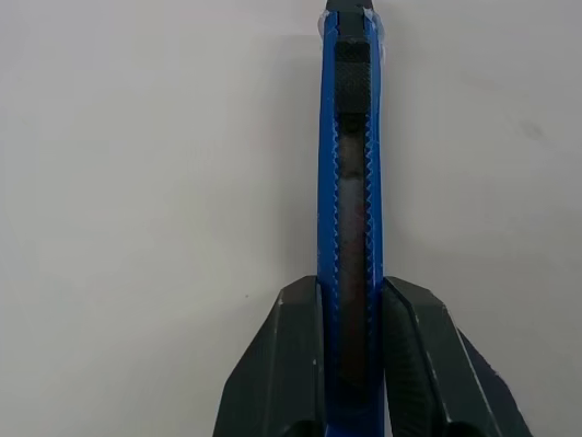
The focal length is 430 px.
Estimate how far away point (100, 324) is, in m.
0.101
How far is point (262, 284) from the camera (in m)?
0.101
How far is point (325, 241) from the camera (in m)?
0.093
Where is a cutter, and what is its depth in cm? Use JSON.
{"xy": [350, 164], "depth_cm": 9.7}
